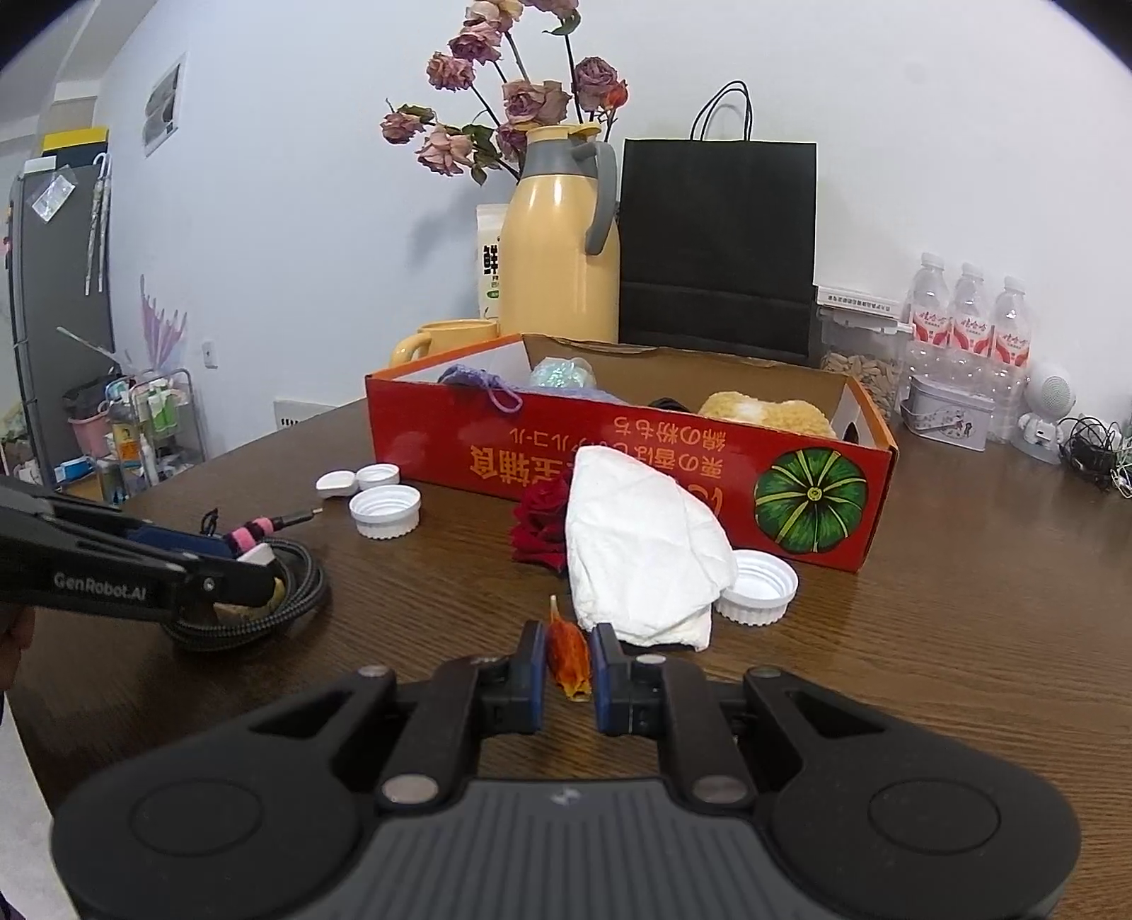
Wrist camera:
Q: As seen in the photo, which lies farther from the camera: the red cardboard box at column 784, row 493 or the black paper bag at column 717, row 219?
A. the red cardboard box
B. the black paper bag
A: B
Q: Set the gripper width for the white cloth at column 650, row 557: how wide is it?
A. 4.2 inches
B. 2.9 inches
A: B
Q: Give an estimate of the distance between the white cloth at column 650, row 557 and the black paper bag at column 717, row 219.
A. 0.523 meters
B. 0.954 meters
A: A
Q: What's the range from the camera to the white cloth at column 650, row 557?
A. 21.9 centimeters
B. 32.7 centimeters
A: A
